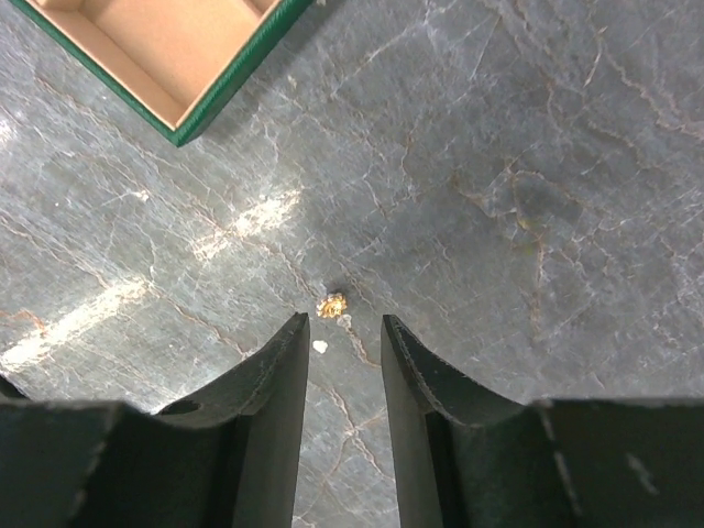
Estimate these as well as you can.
[request] From the camera, how far is the counter @ (528,166)?
(A) 158 mm (B) 337 mm
[reply] (A) 158 mm
[request] The point at (527,372) and the point at (601,68): which of them is farther from the lens?
(A) the point at (601,68) (B) the point at (527,372)
[reply] (B) the point at (527,372)
[request] dist the point at (648,110) to the counter @ (528,166)?
(A) 89 mm (B) 43 mm (C) 30 mm (D) 62 mm
[reply] (B) 43 mm
